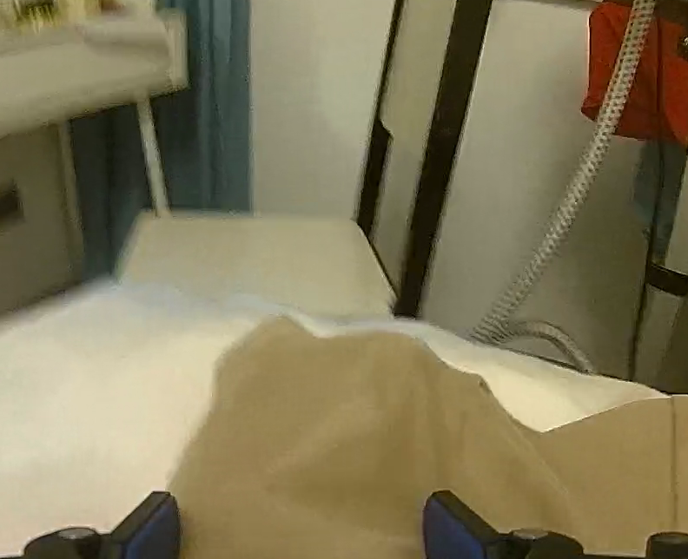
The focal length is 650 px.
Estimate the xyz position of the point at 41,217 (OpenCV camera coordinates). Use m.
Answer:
(-0.695, -0.158, 1.380)

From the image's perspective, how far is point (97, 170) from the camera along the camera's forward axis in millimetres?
1599

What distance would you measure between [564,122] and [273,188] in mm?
749

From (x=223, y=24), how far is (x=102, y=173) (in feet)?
1.66

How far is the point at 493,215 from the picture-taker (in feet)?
4.60

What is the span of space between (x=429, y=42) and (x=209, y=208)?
0.94 metres

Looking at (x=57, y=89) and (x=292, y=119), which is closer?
(x=57, y=89)

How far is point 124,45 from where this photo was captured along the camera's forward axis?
1146mm

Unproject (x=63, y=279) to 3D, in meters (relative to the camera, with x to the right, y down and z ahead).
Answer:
(-0.690, -0.011, 1.498)

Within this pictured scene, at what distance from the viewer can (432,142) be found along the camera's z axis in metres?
0.76

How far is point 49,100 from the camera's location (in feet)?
3.23

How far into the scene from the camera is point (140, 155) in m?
1.56

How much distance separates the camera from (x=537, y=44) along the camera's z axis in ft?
4.08

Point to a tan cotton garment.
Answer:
(465, 457)

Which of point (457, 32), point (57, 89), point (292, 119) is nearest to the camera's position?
point (457, 32)

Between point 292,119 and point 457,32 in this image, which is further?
point 292,119

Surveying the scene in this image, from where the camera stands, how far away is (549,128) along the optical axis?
4.235 ft

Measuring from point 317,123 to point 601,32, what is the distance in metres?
0.83
